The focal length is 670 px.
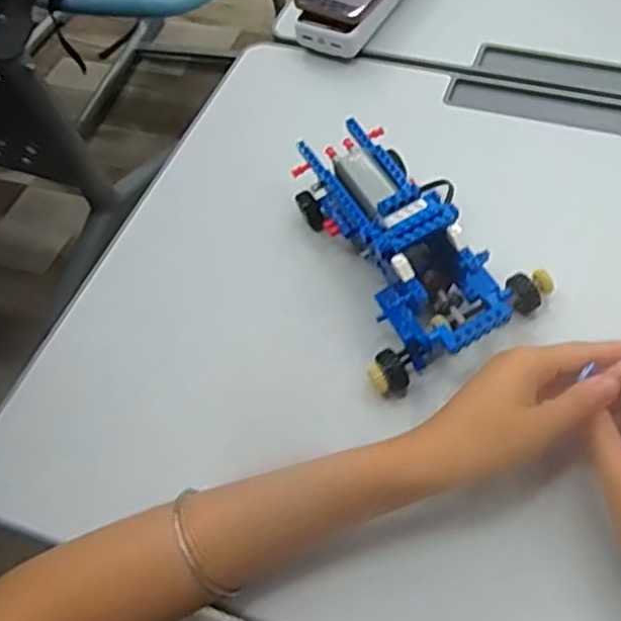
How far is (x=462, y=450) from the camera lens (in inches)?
15.29

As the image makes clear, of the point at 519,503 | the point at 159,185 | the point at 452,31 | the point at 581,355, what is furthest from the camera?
the point at 452,31

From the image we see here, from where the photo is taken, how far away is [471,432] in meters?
0.386

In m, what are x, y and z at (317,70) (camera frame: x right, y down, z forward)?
(0.008, -0.242, 0.658)

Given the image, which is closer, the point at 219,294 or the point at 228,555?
the point at 228,555

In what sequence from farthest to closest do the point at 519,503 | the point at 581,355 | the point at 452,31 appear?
the point at 452,31, the point at 519,503, the point at 581,355

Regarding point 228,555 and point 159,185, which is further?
point 159,185

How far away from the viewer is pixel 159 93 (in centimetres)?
180.0

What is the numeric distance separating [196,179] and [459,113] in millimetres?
249

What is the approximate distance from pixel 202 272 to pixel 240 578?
307 millimetres

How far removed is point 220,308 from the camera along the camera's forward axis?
655mm

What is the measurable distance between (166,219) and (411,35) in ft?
1.047

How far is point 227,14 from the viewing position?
5.920ft

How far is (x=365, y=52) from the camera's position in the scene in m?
0.663

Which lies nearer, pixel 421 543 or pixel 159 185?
pixel 421 543

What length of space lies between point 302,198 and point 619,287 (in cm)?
27.6

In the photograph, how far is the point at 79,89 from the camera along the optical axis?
1671 mm

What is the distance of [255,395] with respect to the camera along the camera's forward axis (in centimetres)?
67.9

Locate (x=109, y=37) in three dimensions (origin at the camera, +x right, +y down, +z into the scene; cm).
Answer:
(-56.2, -78.0, 193.6)

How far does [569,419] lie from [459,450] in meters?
0.067

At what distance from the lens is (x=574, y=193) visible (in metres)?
0.554

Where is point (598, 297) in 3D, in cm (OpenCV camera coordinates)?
(24.3, -1.1, 53.9)

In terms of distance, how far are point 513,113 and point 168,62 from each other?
4.547 feet
